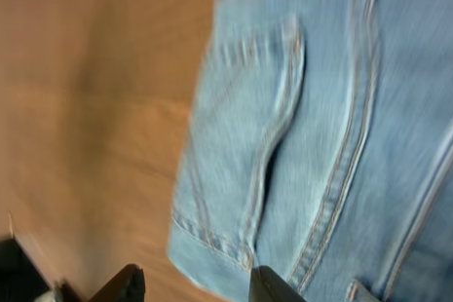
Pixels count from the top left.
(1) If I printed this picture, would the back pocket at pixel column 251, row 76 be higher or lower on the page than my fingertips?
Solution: The back pocket at pixel column 251, row 76 is higher in the picture.
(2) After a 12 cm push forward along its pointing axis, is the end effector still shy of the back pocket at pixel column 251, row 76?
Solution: yes
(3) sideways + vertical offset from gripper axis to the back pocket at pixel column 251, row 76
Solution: Aligning the claw with the back pocket at pixel column 251, row 76 in the gripper's own frame takes 4 cm right and 3 cm up.
